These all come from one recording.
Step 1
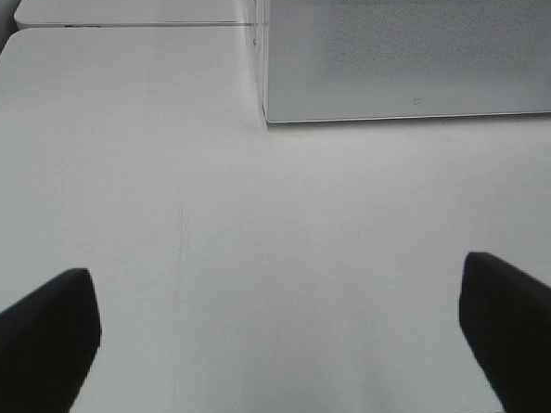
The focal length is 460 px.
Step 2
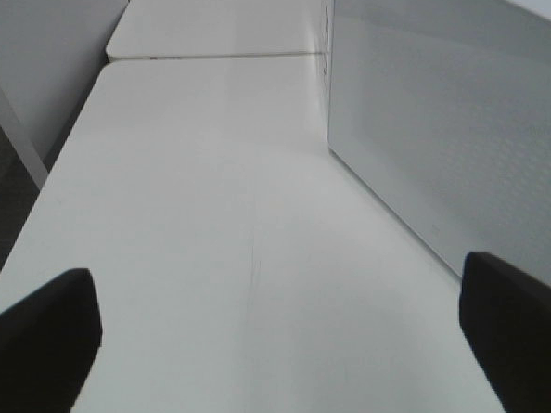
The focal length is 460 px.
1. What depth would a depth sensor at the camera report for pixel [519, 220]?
About 33.7 centimeters
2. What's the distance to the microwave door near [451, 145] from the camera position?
About 36.8 centimeters
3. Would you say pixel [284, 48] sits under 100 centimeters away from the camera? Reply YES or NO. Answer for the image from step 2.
YES
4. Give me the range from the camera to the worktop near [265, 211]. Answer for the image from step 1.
About 46.1 centimeters
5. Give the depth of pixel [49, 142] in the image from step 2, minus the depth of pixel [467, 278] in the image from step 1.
52.4 centimeters
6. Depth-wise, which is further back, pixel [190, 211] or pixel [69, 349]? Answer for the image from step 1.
Pixel [190, 211]
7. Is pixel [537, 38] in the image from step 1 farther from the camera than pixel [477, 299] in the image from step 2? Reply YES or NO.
YES
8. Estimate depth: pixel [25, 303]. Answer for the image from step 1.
About 9.9 centimeters
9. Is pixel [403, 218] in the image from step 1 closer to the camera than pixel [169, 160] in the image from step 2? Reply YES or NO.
YES
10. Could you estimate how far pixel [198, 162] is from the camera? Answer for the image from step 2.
About 55.8 centimeters
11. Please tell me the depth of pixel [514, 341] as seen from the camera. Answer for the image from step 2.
About 10.0 centimeters
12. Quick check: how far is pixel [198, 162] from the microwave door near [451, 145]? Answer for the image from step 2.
About 30.4 centimeters
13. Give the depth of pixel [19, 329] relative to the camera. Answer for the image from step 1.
About 9.0 centimeters
